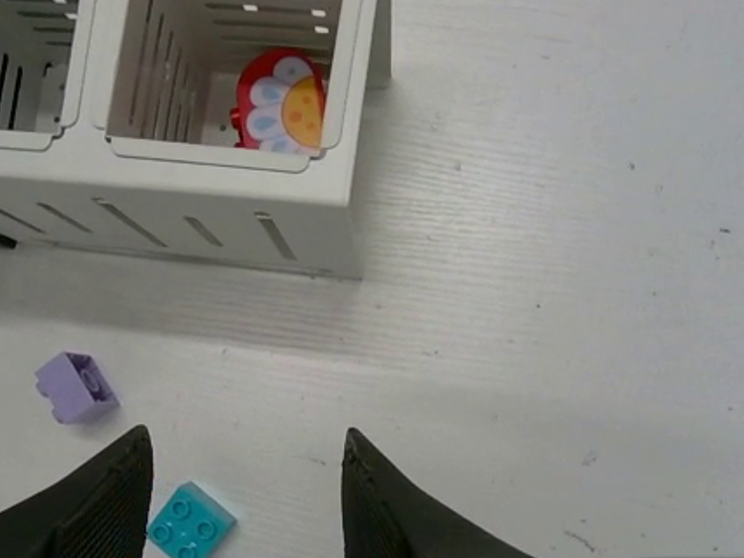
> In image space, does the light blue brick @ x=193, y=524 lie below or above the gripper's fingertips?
In the image, the light blue brick @ x=193, y=524 is below the gripper's fingertips.
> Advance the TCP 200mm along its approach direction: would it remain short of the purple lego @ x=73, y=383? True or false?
false
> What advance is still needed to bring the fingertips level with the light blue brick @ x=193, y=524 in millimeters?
The remaining forward travel before the fingers are even with the light blue brick @ x=193, y=524 is 71mm.
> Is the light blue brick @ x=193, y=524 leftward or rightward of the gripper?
To line up with the light blue brick @ x=193, y=524, the gripper must shift left.
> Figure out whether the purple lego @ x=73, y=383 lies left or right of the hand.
To line up with the purple lego @ x=73, y=383, the gripper must shift left.
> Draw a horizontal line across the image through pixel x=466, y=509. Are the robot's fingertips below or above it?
In the image, the robot's fingertips are above pixel x=466, y=509.
